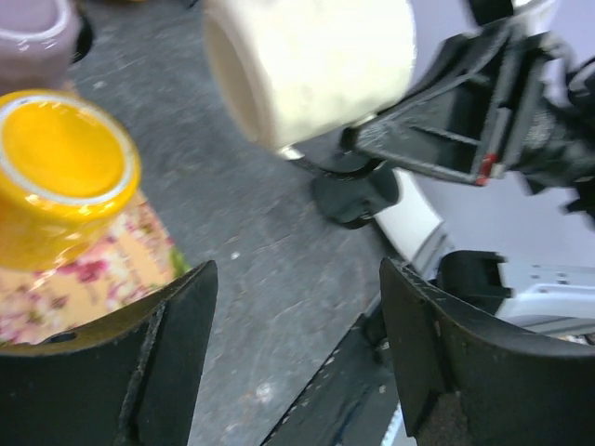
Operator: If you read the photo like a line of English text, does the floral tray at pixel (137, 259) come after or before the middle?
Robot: before
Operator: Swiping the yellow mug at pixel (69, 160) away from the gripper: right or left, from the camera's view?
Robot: left
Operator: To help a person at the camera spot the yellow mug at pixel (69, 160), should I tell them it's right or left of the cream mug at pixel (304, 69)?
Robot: left
